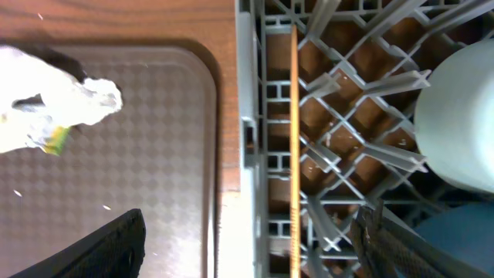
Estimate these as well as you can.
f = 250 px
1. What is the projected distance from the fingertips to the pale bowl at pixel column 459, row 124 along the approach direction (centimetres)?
7.5 cm
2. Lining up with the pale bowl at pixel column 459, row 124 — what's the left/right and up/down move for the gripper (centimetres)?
right: 13.6 cm / up: 1.4 cm
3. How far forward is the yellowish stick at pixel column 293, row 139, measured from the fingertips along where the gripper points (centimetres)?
12.9 cm
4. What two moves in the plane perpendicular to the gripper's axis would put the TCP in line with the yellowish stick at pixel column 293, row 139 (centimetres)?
right: 4.2 cm / down: 2.2 cm
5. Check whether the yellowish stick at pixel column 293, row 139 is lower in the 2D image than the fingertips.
no
